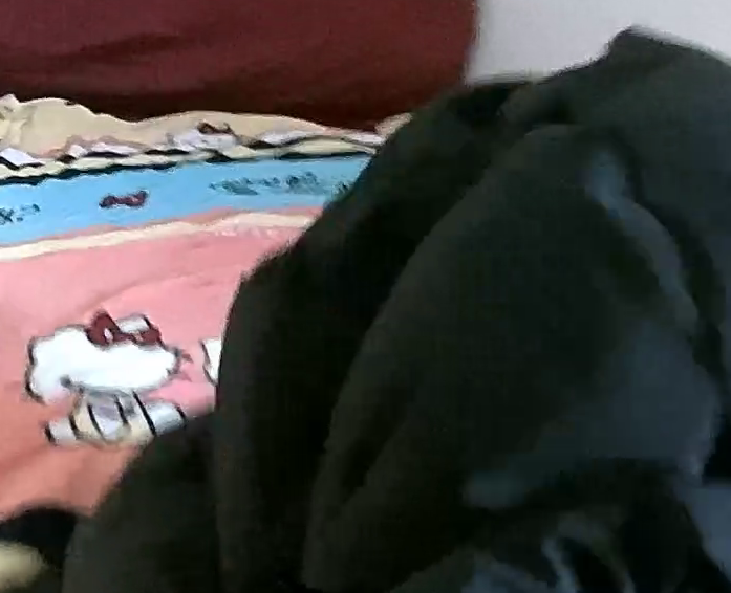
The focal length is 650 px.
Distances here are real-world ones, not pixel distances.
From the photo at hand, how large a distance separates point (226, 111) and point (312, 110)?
8.12 inches

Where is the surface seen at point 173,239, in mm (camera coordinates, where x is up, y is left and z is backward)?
(79, 235, -782)

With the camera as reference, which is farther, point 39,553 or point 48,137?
point 48,137

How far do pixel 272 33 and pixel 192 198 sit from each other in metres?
0.64

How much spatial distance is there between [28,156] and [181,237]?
0.45 metres

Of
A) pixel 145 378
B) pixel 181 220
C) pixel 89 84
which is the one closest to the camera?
pixel 145 378

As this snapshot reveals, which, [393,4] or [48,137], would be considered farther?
[393,4]

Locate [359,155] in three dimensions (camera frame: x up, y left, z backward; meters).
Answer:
(0.284, 0.011, -1.270)

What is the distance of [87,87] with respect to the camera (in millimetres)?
1244

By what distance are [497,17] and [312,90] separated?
54.0cm

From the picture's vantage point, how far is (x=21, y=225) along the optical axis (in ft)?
2.58

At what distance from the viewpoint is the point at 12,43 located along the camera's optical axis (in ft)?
3.71

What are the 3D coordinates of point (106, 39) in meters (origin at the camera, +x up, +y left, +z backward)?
(0.580, 0.527, -1.226)

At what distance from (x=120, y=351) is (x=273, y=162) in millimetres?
677

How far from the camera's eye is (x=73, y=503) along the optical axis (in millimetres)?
355

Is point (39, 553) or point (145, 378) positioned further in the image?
point (145, 378)

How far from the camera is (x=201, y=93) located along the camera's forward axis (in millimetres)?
1367

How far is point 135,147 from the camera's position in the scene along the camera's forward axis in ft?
3.68

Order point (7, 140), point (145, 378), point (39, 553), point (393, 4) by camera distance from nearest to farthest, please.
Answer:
point (39, 553)
point (145, 378)
point (7, 140)
point (393, 4)

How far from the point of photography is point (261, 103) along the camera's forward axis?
1.44 m

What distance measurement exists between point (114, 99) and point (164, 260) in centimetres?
74.6

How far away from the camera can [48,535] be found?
0.32 m

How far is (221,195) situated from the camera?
38.42 inches
